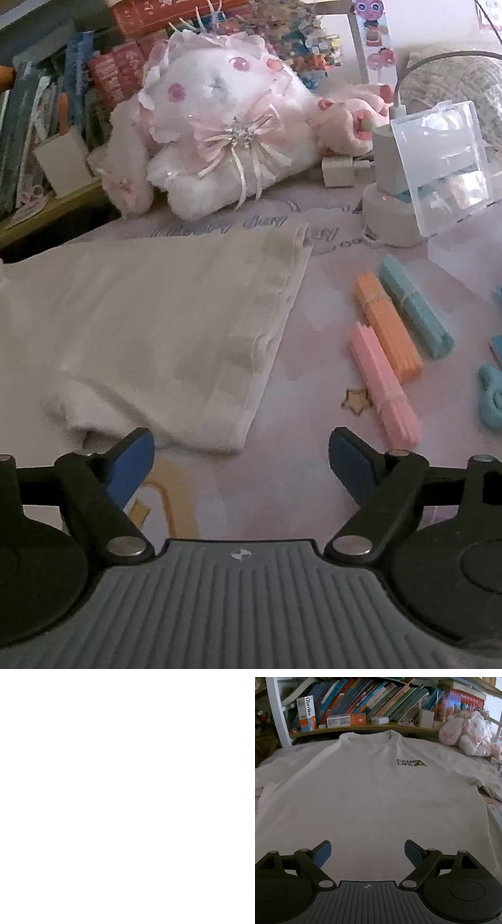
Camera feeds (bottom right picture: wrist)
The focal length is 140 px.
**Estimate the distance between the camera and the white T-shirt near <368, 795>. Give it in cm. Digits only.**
25.9

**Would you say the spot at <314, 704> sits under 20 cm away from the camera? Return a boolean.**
False

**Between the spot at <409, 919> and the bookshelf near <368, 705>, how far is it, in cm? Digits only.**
59.9

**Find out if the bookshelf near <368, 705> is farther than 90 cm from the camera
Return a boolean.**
False

